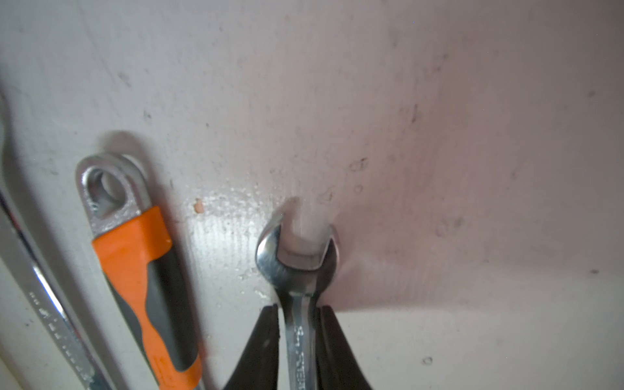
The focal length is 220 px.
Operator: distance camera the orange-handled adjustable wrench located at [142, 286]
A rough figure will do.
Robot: 87 mm
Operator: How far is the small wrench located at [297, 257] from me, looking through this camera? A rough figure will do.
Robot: 87 mm
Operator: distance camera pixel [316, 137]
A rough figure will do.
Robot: 73 mm
